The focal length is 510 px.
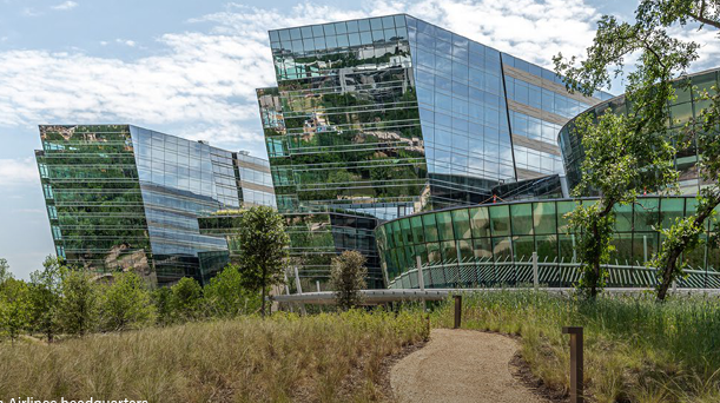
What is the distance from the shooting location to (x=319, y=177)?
167 ft

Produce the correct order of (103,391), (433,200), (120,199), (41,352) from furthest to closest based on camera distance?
1. (120,199)
2. (433,200)
3. (41,352)
4. (103,391)

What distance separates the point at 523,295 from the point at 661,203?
1450 cm

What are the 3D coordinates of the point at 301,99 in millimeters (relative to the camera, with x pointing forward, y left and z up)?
(49011, 5644, 9801)

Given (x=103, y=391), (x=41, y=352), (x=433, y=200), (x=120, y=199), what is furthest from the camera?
(x=120, y=199)

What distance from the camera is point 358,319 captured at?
41.3 ft

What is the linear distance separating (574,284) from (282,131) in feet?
152

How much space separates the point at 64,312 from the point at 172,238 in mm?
34209

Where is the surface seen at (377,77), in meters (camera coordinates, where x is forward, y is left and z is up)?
(46.63, -1.63, 11.41)

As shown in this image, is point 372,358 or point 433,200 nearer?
point 372,358

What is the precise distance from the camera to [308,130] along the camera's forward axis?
49.9m

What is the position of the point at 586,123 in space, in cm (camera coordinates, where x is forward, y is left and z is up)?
(1419, -635, 220)

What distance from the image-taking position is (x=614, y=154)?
13492 millimetres

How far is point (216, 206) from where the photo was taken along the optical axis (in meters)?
71.9

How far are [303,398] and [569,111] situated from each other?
5757 cm

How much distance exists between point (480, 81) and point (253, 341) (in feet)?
141

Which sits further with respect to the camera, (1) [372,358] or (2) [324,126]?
(2) [324,126]

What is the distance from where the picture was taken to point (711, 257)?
82.7 feet

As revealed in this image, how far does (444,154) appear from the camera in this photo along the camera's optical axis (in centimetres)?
4643

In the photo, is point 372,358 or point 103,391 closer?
point 103,391

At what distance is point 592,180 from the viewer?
13.4 metres

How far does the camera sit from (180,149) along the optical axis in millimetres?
68742

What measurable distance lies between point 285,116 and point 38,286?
2603 cm
